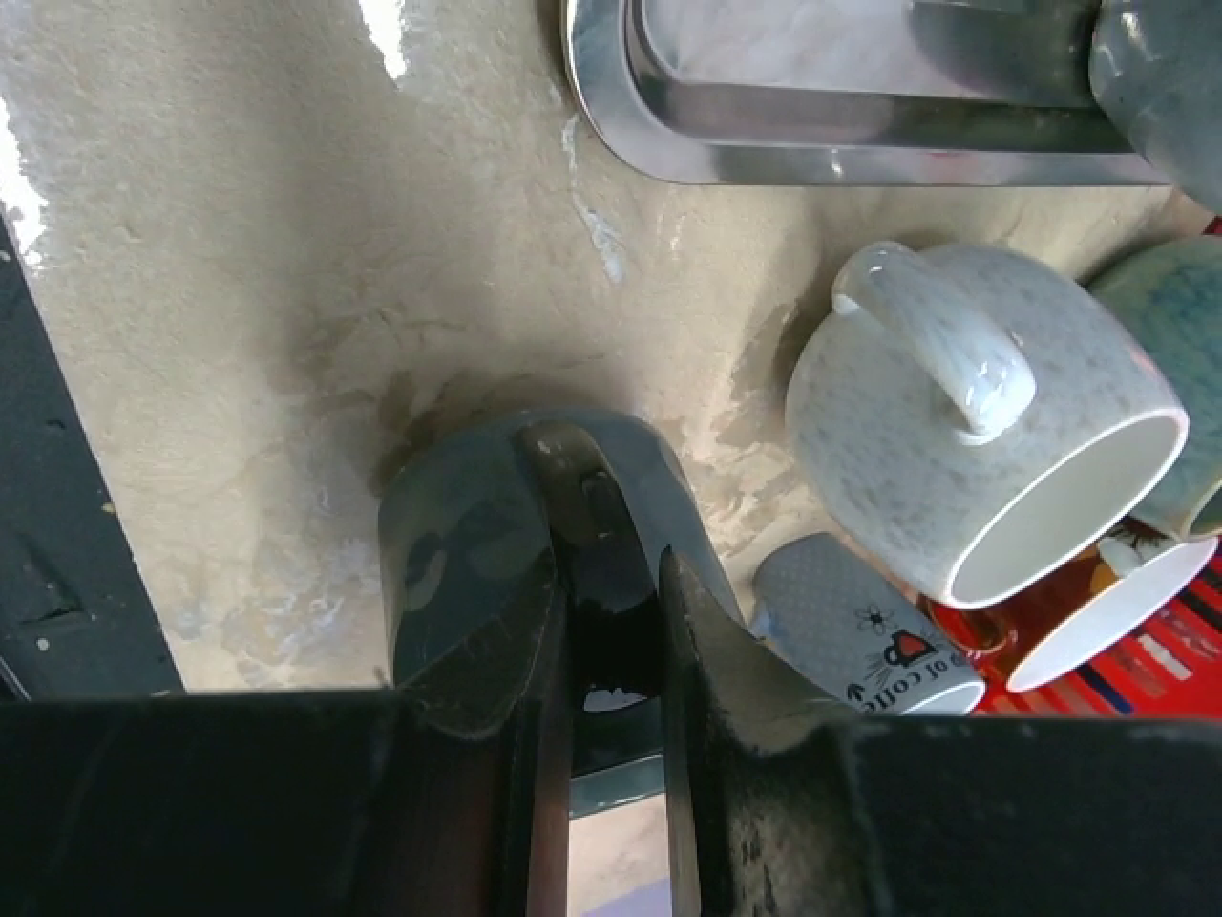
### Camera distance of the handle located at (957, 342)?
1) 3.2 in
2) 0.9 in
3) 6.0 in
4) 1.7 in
3) 6.0 in

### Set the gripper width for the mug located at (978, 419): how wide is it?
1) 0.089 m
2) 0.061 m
1) 0.089 m

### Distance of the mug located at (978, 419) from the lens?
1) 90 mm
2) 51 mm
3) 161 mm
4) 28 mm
3) 161 mm

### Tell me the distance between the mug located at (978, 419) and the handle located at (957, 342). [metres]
0.019 m

